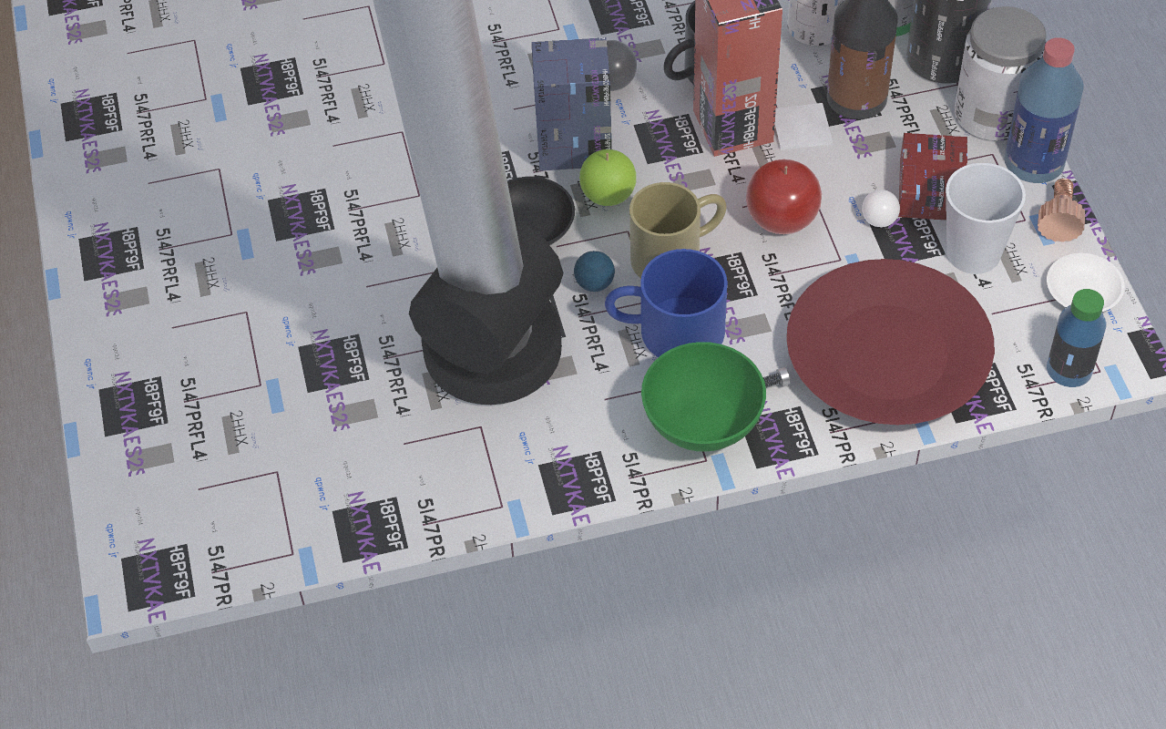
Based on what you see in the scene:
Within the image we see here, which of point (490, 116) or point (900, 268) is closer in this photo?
point (490, 116)

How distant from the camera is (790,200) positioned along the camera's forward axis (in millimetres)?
2129

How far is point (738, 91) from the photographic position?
2.18 m

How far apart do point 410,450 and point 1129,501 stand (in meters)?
1.12

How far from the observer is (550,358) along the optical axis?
2.06 meters

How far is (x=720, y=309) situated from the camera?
6.707ft

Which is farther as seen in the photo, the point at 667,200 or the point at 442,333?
the point at 667,200

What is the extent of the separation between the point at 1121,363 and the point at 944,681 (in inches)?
24.97

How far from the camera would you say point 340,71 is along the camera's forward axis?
2.35m

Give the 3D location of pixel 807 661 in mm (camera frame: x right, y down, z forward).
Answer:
(283, 374, 2580)

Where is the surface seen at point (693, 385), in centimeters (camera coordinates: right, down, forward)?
(11.2, 2.1, 206.1)

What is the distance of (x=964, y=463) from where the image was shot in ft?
9.01

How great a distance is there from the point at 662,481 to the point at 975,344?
0.35 metres

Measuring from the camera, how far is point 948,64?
2274mm

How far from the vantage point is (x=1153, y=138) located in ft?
10.10

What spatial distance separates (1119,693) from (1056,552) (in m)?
0.21

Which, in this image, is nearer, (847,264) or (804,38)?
(847,264)

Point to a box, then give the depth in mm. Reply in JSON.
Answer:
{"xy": [928, 173], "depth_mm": 2176}

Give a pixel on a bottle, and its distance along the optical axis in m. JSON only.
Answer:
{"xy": [1045, 115], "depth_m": 2.131}
